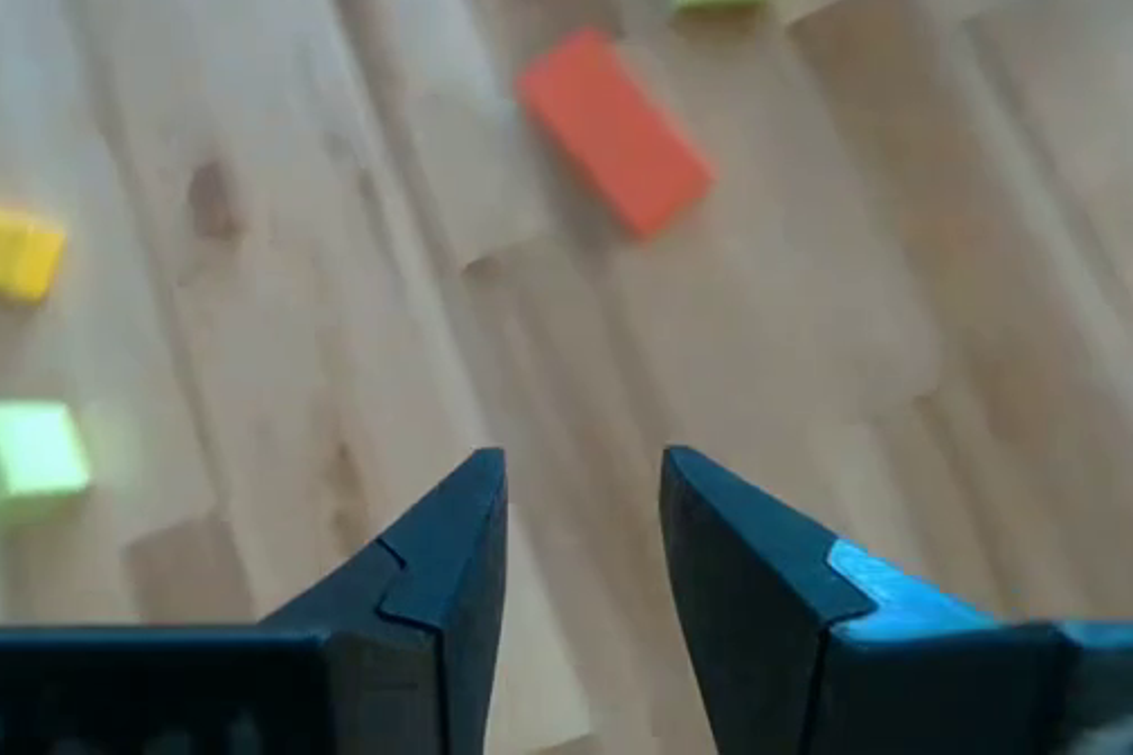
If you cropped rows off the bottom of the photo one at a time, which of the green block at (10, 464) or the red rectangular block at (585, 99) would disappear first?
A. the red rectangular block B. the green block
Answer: B
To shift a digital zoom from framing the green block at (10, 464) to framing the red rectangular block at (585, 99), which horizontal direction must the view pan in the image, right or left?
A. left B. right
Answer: B
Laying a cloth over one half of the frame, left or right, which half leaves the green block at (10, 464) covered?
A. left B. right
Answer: A
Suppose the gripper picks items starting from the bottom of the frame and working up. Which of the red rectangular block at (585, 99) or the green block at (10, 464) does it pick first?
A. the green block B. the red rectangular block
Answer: A
